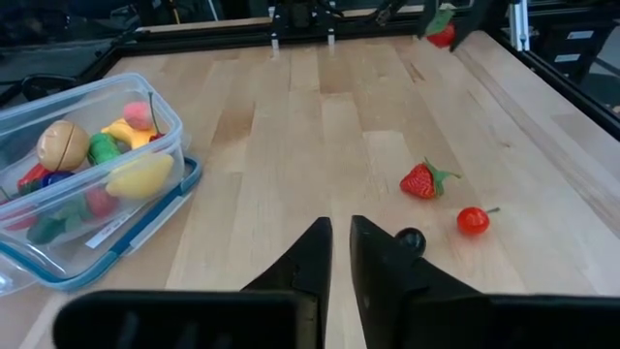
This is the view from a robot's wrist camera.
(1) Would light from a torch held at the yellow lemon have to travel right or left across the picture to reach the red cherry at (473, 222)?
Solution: right
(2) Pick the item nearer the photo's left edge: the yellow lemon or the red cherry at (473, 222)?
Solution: the yellow lemon
